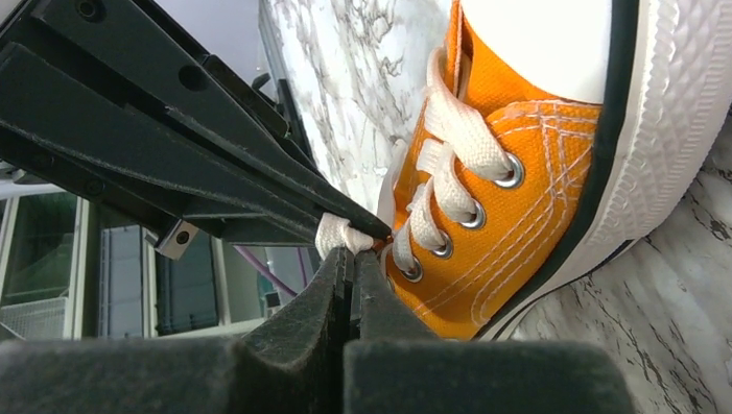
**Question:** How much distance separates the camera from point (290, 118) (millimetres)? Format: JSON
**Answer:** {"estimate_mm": 545}

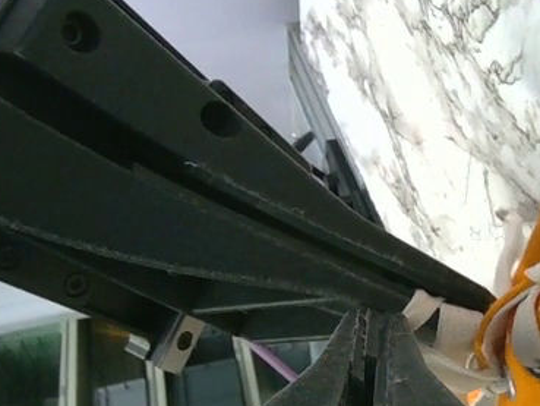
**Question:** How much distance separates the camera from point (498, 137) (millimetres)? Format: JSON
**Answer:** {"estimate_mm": 259}

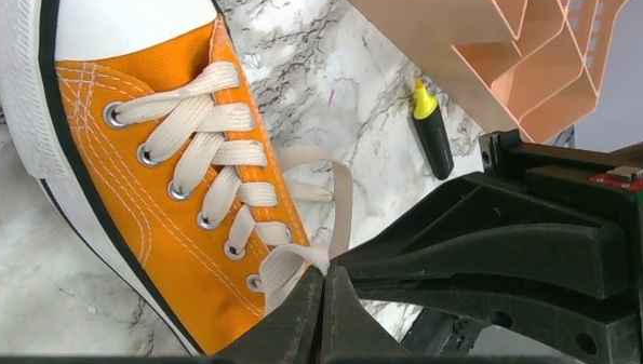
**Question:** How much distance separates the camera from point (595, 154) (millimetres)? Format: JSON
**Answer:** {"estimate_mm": 162}

